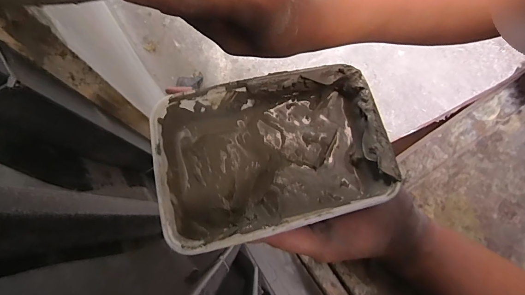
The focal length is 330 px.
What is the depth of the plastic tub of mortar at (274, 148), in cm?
25.7
